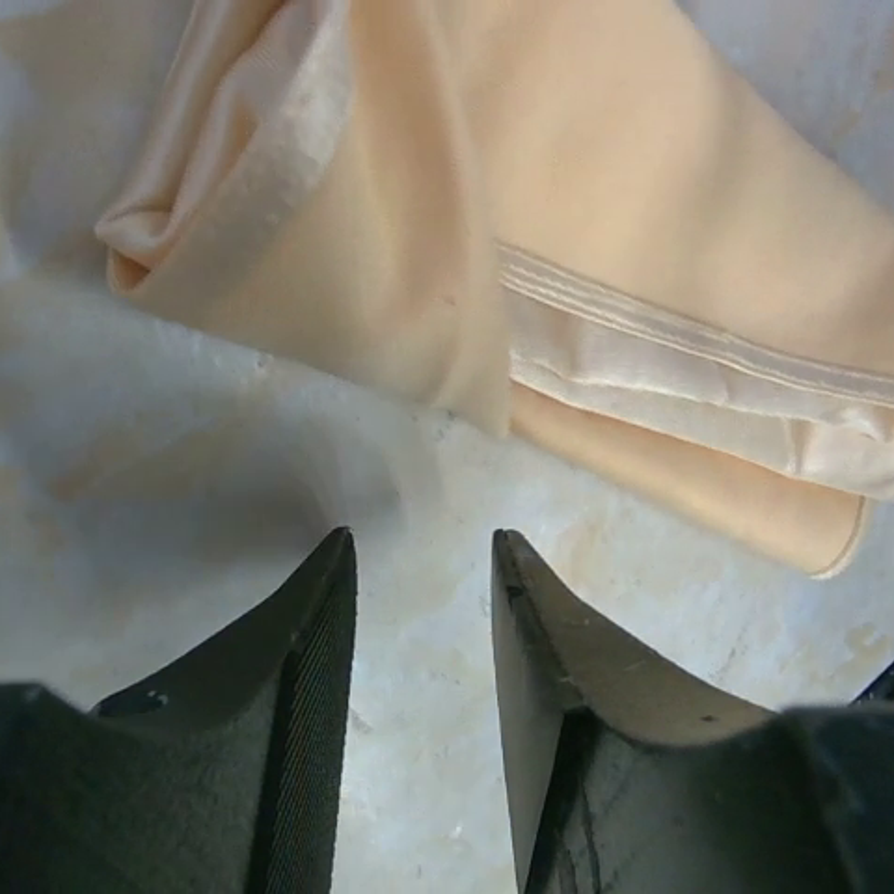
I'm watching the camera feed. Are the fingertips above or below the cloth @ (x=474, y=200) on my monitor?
below

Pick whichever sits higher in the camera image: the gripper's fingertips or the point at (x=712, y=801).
the gripper's fingertips

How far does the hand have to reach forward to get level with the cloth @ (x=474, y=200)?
2.9cm

